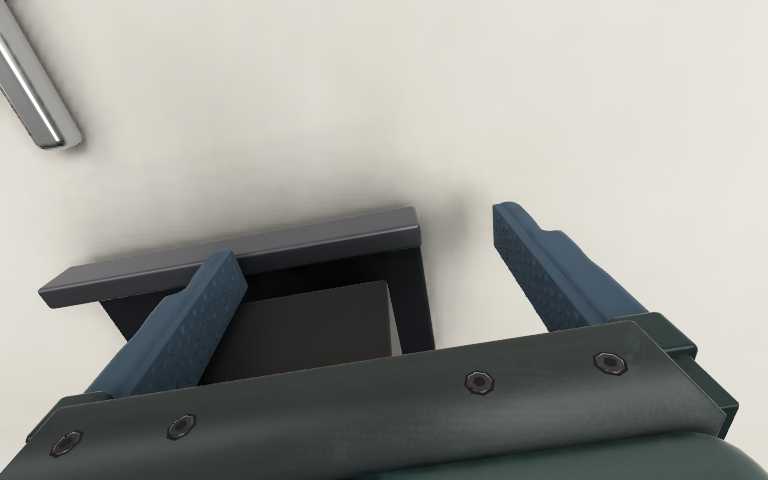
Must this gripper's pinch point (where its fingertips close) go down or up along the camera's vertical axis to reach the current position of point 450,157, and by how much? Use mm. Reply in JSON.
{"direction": "up", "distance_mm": 43}

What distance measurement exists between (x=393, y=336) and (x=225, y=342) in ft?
0.20

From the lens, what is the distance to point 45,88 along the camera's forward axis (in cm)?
14.5

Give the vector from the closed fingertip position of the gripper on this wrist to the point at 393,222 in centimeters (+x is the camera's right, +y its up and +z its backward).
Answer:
(1.3, 1.1, -0.5)

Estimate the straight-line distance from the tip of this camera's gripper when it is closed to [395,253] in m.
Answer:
0.04

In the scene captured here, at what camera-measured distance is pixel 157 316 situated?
0.373ft

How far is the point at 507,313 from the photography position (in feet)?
0.72

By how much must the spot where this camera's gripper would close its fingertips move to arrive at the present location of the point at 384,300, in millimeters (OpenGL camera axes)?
(9, -20, 16)

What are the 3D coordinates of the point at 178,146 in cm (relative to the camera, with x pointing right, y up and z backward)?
(-9.6, 4.4, -16.5)

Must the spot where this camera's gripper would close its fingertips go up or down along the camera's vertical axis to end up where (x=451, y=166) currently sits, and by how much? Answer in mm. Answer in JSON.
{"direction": "up", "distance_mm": 39}

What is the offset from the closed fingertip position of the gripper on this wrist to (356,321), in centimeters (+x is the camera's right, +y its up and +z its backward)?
(-0.1, -2.6, 2.4)

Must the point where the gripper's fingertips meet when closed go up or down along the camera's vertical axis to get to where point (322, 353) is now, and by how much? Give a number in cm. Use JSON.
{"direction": "down", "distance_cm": 3.5}

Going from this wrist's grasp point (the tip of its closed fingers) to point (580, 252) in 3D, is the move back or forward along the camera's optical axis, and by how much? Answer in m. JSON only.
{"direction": "back", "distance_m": 0.048}

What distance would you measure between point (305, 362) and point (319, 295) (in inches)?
1.41

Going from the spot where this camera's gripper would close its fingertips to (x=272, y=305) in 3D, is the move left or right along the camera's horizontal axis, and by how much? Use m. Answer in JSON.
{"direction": "left", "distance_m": 0.038}

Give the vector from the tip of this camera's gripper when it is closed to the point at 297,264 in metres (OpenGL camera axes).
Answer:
(-0.031, -0.008, -0.007)

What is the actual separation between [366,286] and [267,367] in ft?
0.16

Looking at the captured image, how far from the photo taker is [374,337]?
11.9cm

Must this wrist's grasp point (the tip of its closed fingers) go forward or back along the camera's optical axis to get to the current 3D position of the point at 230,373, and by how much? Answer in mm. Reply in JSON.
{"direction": "back", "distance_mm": 36}

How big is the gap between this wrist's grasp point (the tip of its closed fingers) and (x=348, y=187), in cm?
4.0
